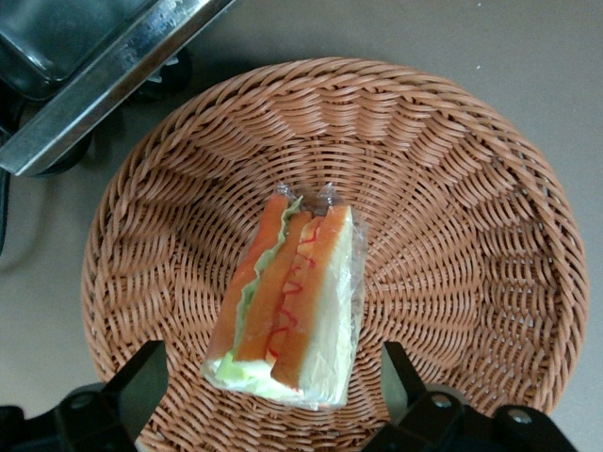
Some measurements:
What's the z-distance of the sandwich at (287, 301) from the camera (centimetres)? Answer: 16 centimetres
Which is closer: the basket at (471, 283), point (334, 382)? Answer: point (334, 382)
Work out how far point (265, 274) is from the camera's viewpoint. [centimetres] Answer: 17 centimetres
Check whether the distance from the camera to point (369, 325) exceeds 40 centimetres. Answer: no
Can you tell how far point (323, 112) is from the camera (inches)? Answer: 8 inches
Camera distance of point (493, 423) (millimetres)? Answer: 99 millimetres
